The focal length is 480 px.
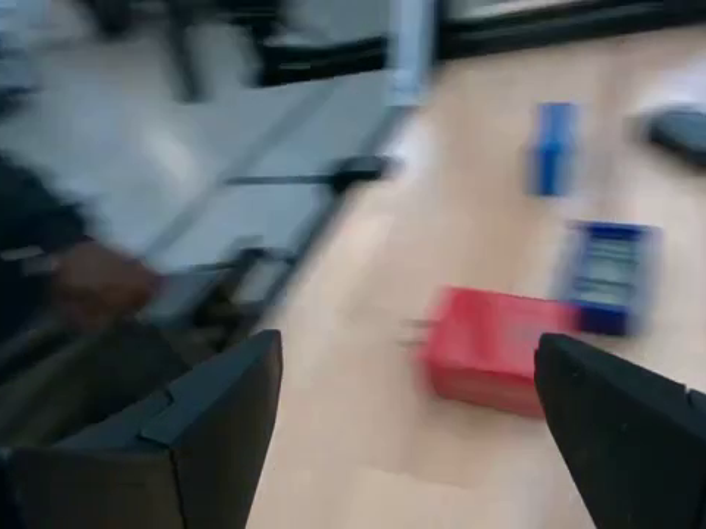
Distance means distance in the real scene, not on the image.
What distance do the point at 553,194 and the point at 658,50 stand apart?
0.721 feet

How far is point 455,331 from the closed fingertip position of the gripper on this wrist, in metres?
0.101

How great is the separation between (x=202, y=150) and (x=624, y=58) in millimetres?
2872

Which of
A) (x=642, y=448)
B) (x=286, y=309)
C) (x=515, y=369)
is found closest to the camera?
(x=642, y=448)

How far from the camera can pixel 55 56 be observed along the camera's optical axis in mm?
4549

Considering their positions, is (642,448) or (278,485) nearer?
(642,448)

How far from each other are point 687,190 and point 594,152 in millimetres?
69

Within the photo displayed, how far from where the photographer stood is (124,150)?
3.414 meters

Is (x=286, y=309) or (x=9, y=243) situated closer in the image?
(x=286, y=309)

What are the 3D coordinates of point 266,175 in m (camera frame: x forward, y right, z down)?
(2.400, -0.431, -0.446)

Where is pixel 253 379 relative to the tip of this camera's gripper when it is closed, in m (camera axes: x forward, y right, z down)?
(-0.024, -0.030, 0.002)

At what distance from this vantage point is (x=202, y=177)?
2.641 meters

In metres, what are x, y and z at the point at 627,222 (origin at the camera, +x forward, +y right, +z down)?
(0.261, 0.152, -0.023)

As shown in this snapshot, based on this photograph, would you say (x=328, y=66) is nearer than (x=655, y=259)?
No

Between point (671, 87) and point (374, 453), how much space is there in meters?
0.348

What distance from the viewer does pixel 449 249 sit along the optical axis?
28.9 cm

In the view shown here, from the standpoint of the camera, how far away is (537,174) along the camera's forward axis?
295 millimetres

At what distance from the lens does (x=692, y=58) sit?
37.6cm

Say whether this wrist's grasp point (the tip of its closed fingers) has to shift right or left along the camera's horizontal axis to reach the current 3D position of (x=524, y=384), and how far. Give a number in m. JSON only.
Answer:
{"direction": "right", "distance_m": 0.054}

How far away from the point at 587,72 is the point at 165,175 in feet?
9.071

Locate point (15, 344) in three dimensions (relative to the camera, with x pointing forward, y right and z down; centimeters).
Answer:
(55.1, -39.1, 9.3)

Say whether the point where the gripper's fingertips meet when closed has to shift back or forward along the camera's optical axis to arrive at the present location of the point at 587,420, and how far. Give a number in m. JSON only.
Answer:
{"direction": "back", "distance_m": 0.026}

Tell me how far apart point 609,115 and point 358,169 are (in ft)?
0.632

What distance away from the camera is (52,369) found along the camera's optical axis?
53.0cm

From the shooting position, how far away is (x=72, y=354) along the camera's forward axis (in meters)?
0.547

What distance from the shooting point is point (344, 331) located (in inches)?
10.35

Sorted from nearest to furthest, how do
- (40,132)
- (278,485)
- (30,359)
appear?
1. (278,485)
2. (30,359)
3. (40,132)
